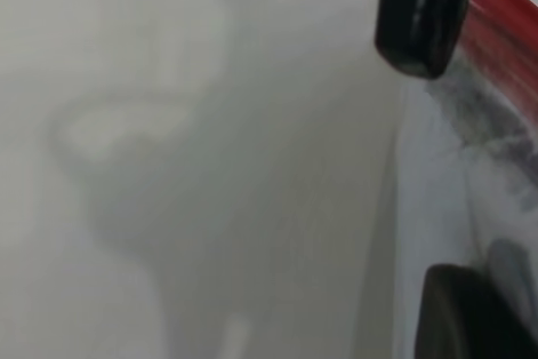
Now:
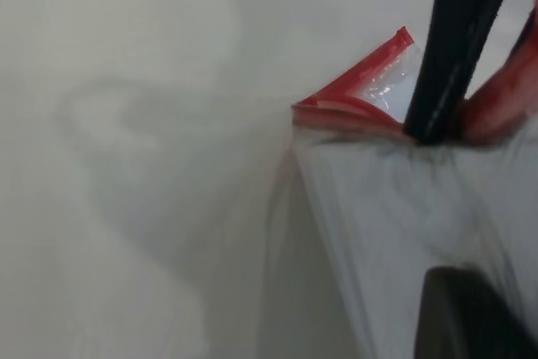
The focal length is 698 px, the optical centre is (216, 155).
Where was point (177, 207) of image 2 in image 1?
[191, 214]
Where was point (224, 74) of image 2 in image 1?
[223, 73]
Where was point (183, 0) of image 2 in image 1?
[174, 2]
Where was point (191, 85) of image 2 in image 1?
[191, 88]
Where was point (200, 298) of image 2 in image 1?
[223, 303]
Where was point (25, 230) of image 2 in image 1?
[45, 257]
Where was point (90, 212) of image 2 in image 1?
[106, 230]
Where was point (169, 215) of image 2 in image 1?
[184, 223]
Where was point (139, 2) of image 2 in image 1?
[131, 11]
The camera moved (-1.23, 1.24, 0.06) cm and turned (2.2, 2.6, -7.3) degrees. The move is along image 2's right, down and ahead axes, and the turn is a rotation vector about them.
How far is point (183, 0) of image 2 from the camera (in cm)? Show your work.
In image 1: (174, 2)
Lens distortion: small
Corrected for the turn = (174, 2) rotated by (-2.2, -2.6, 7.3) degrees = (161, 23)
Shift in y = 23 - 0 = 23 px
Pixels from centre = 23 - 155 = -132 px
Depth = (focal length × move down - pixels from centre × move ahead) / shift = (698 × 1.24 - (-132) × 0.06) / 23 = (865.52 - (-7.92)) / 23 = 873.44 / 23 = 38.0 cm
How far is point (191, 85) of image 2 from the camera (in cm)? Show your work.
In image 1: (191, 88)
Lens distortion: small
Corrected for the turn = (191, 88) rotated by (-2.2, -2.6, 7.3) degrees = (166, 110)
Shift in x = 166 - 191 = -25 px
Pixels from centre = 166 - 216 = -50 px
Depth = (focal length × move right - pixels from centre × move ahead) / shift = (698 × (-1.23) - (-50) × 0.06) / (-25) = (-858.54 - (-3)) / (-25) = -855.54 / (-25) = 34.2 cm
